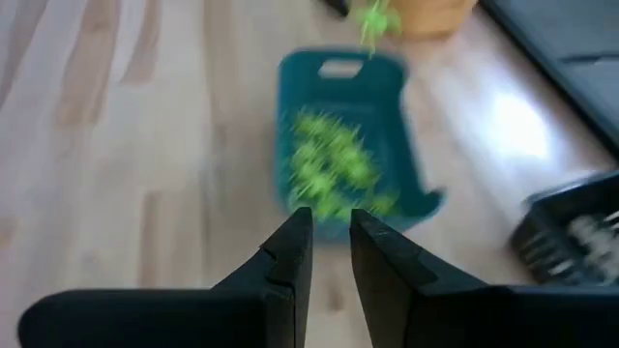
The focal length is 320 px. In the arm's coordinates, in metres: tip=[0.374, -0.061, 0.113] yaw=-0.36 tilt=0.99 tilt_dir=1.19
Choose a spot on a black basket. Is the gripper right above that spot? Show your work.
Black basket: pixel (551, 254)
Where the gripper would land: (319, 308)
Gap right in the picture ~ 0.142 m
Gap up in the picture ~ 0.023 m
Picture right, in the arm's axes = (cos(yaw), sin(yaw)) = (cos(-0.36), sin(-0.36)) = (0.936, -0.352)
Picture up, in the arm's axes = (-sin(yaw), cos(yaw)) = (0.352, 0.936)
Move = gap right * picture right + gap up * picture up = 0.142 * (0.936, -0.352) + 0.023 * (0.352, 0.936) = (0.141, -0.028) m
Goal = tip + move = (0.374, -0.061) + (0.141, -0.028) = (0.515, -0.089) m
Distance to move = sqrt(0.141**2 + (-0.028)**2) = 0.144 m
Lined up (within 0.02 m)? 0.144 >= 0.02, so no
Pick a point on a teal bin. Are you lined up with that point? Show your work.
Teal bin: pixel (355, 92)
Where the gripper would land: (319, 308)
Gap right in the picture ~ 0.035 m
Gap up in the picture ~ 0.178 m
Picture right, in the arm's axes = (cos(yaw), sin(yaw)) = (cos(-0.36), sin(-0.36)) = (0.936, -0.352)
Picture up, in the arm's axes = (-sin(yaw), cos(yaw)) = (0.352, 0.936)
Move = gap right * picture right + gap up * picture up = 0.035 * (0.936, -0.352) + 0.178 * (0.352, 0.936) = (0.095, 0.154) m
Goal = tip + move = (0.374, -0.061) + (0.095, 0.154) = (0.469, 0.093) m
Distance to move = sqrt(0.095**2 + 0.154**2) = 0.181 m
Lined up (within 0.02 m)? 0.181 >= 0.02, so no
